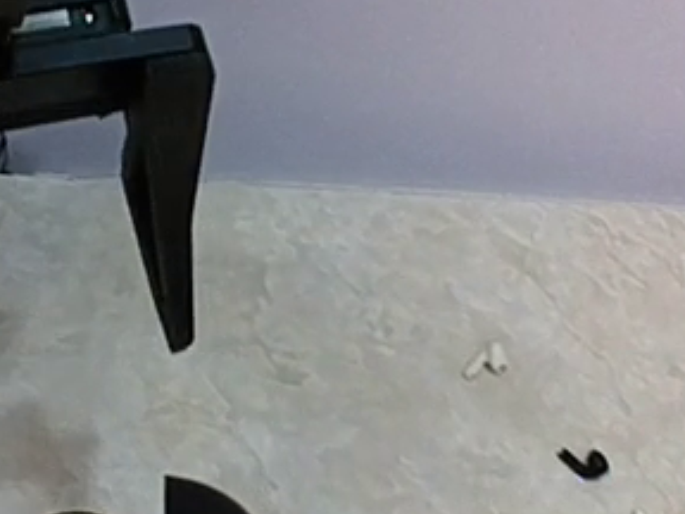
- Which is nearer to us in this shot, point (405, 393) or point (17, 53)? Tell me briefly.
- For point (405, 393) versus point (17, 53), closer to the camera is point (17, 53).
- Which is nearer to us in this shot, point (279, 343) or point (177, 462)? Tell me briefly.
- For point (279, 343) versus point (177, 462), closer to the camera is point (177, 462).
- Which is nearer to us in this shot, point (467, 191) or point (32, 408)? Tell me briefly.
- For point (467, 191) versus point (32, 408), closer to the camera is point (32, 408).
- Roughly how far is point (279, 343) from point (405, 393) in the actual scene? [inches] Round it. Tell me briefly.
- Going straight from point (279, 343) to point (405, 393) covers 3 inches.
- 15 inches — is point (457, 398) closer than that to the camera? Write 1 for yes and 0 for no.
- 0
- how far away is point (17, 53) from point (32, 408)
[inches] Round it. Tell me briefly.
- The Euclidean distance from point (32, 408) to point (17, 53) measures 12 inches.
